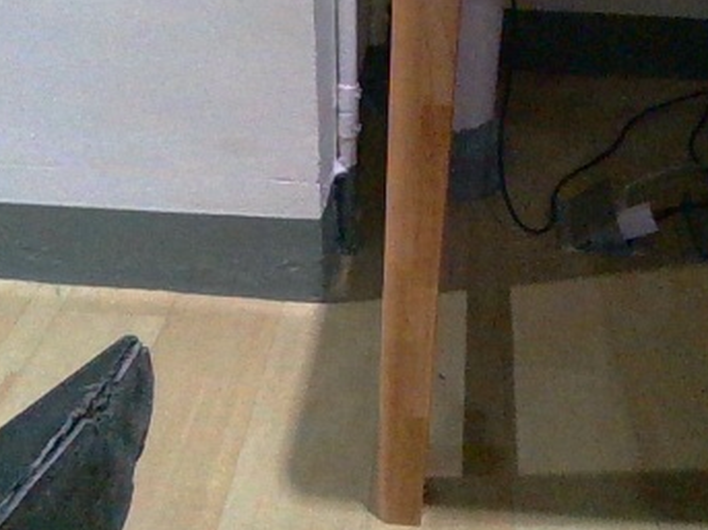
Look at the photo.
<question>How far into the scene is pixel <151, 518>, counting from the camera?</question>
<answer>About 72.0 cm.</answer>
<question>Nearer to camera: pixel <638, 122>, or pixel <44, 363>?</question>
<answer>Pixel <44, 363> is closer.</answer>
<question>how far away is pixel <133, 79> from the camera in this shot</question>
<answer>Approximately 78.1 cm.</answer>
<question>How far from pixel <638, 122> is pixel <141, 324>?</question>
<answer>I get 85.3 cm.</answer>
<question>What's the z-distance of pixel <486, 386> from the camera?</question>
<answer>It's about 83.3 cm away.</answer>
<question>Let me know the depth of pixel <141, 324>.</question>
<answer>91.1 cm or so.</answer>
